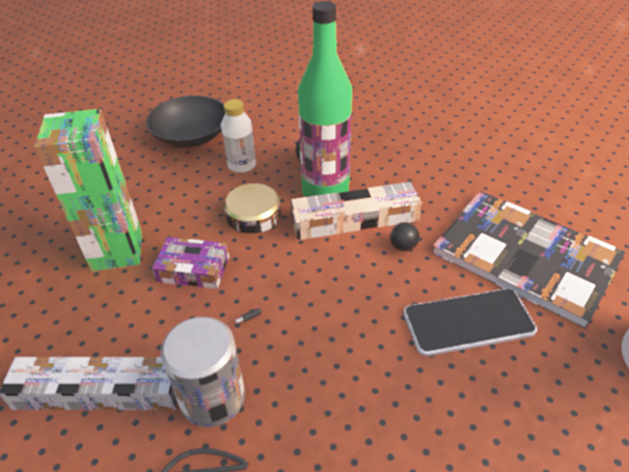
pixel <338, 157> z distance from camera	808 mm
nearer the camera, the bowl near <187, 120> or the can near <252, 209>	the can
farthest of the bottle near <238, 137> and the book near <531, 256>	the bottle
proximity winner pixel <461, 251> vs pixel <245, 136>	pixel <461, 251>
lens-to-pixel <133, 255> distance	772 mm
pixel <595, 253> depth estimate	763 mm
